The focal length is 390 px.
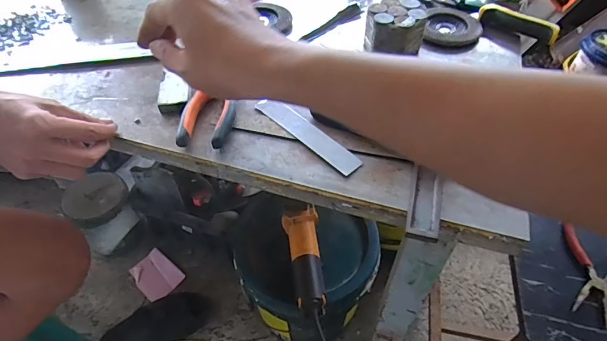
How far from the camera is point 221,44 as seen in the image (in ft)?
0.92

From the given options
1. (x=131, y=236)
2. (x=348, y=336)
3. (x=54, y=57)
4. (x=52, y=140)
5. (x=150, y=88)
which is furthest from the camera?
(x=131, y=236)

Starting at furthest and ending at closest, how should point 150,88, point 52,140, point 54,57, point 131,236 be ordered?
1. point 131,236
2. point 54,57
3. point 150,88
4. point 52,140

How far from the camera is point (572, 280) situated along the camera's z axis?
493 millimetres

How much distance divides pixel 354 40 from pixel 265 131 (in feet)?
0.71

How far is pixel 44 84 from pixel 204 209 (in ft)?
2.09

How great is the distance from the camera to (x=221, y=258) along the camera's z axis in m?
1.15

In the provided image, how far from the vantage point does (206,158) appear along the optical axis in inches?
15.79

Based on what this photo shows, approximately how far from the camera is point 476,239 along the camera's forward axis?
342mm

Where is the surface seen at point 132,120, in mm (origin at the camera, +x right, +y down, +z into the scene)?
(-192, -56, 439)

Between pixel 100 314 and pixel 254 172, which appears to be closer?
pixel 254 172

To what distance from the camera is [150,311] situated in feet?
3.33

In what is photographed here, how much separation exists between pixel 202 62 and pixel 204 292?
3.093ft

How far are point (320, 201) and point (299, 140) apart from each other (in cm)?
7.4

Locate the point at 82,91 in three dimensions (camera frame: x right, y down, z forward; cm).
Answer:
(-26.8, -9.5, 47.5)

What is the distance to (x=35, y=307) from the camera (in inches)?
21.93

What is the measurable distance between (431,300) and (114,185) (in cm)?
90.1

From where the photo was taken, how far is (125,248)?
3.904 ft

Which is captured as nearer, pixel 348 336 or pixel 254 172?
pixel 254 172

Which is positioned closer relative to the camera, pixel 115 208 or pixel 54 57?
pixel 54 57

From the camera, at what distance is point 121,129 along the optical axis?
0.43 m

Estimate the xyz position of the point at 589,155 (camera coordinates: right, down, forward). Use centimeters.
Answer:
(15.5, -0.8, 21.3)

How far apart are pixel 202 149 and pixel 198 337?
78.3 cm
